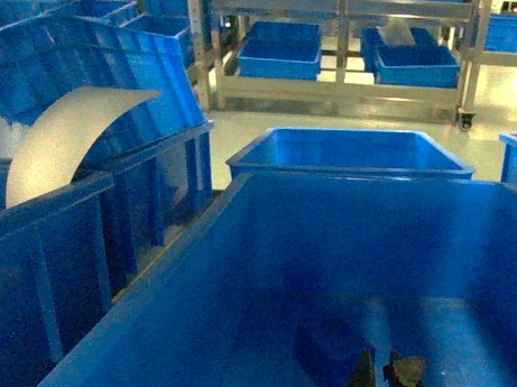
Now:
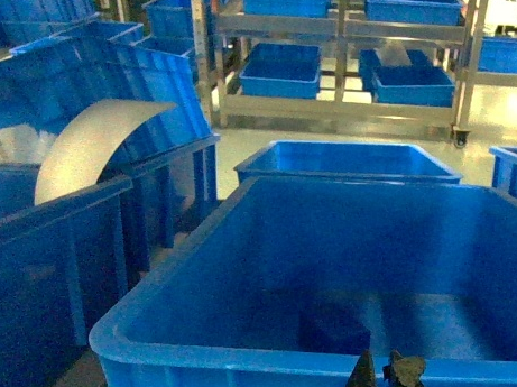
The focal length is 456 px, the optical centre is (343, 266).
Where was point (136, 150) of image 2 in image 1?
[119, 143]
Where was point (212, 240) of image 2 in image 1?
[195, 255]
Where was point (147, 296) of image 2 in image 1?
[106, 343]
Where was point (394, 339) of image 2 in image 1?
[400, 351]
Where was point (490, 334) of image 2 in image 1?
[505, 345]
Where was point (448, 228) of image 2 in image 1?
[458, 227]
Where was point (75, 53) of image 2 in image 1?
[47, 35]
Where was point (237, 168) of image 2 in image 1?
[229, 162]
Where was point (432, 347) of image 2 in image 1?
[440, 360]
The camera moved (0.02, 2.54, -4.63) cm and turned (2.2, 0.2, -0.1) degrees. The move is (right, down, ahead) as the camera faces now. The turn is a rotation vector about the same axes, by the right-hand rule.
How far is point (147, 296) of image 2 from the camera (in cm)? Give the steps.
Match in image 1: (106, 343)
Lens distortion: small
Corrected for the turn = (106, 343) rotated by (-2.2, -0.2, 0.1) degrees = (102, 361)
Parallax in y = 361 − 296 = 65 px
Pixels from centre = 361 − 266 = 95 px
Depth = (focal length × move down − pixels from centre × move ahead) / parallax = (456 × 2.54 − 95 × (-4.63)) / 65 = (1158.24 − (-439.85)) / 65 = 1598.09 / 65 = 24.6 cm
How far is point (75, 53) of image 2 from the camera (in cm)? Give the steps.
Match in image 1: (47, 35)
Lens distortion: small
Corrected for the turn = (47, 35) rotated by (-2.2, -0.2, 0.1) degrees = (51, 56)
Parallax in x = 51 − 75 = -24 px
Pixels from centre = 51 − 343 = -292 px
Depth = (focal length × move right − pixels from centre × move ahead) / parallax = (456 × 0.02 − (-292) × (-4.63)) / (-24) = (9.12 − 1351.96) / (-24) = -1342.84 / (-24) = 56.0 cm
